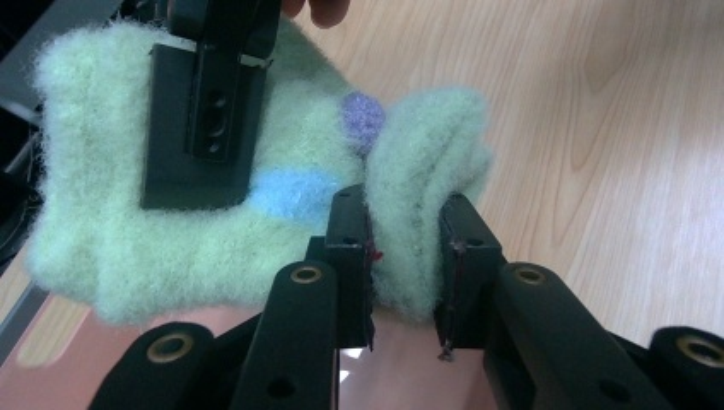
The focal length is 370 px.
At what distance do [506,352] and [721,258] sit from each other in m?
0.186

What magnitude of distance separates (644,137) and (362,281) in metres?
0.227

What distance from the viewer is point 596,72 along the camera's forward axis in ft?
0.807

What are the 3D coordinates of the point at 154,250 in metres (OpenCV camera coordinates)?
(-0.047, 0.010, 0.083)

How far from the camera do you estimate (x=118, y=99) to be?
10.3 centimetres

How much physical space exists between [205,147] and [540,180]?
20.7 centimetres

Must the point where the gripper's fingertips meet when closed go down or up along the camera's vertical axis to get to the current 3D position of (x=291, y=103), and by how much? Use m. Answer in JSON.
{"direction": "up", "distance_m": 0.035}

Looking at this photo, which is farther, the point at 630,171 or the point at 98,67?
the point at 630,171

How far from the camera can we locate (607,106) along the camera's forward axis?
0.234 m

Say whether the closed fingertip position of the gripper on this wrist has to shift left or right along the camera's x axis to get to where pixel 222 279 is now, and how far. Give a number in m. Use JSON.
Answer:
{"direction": "left", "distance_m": 0.042}

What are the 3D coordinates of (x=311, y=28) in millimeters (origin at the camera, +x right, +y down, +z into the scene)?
(-51, -179, 373)

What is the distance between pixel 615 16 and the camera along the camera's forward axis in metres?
0.259

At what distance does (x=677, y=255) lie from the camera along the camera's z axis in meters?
0.188

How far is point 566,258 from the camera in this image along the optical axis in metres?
0.206

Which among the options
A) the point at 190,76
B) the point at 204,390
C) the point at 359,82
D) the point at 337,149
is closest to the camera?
the point at 204,390

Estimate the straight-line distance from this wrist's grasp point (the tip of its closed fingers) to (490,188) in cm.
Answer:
14.5

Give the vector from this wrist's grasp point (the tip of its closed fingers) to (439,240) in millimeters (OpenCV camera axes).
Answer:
(9, 1, -26)

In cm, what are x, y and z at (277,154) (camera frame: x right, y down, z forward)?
(-2.2, -1.3, 9.6)

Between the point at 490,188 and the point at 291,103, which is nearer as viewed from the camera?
the point at 291,103

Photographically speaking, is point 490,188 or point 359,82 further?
point 359,82

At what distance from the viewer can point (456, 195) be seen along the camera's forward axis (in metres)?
0.096

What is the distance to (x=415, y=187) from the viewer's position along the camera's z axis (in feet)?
0.289

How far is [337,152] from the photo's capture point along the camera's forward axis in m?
0.098

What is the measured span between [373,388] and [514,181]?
15.1 cm

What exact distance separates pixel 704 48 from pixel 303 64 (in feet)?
0.868

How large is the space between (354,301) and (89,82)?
95 millimetres

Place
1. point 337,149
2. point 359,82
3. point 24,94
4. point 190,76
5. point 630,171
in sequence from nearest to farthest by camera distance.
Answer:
1. point 190,76
2. point 337,149
3. point 630,171
4. point 359,82
5. point 24,94
